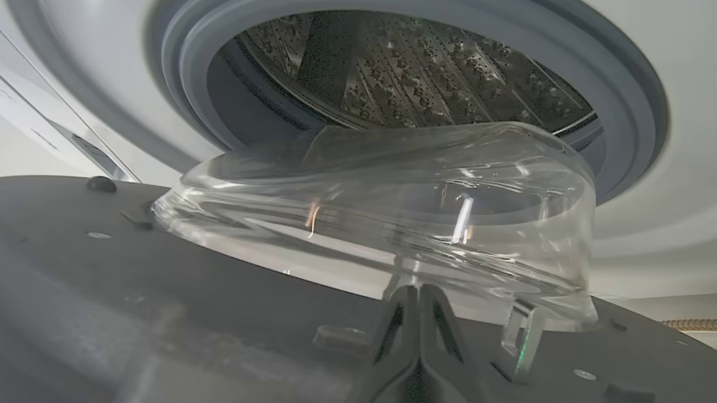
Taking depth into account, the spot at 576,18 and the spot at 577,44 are 1.2 cm apart.
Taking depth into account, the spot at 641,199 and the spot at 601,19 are 18.4 cm apart.
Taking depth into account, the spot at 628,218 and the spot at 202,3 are 30.8 cm apart.
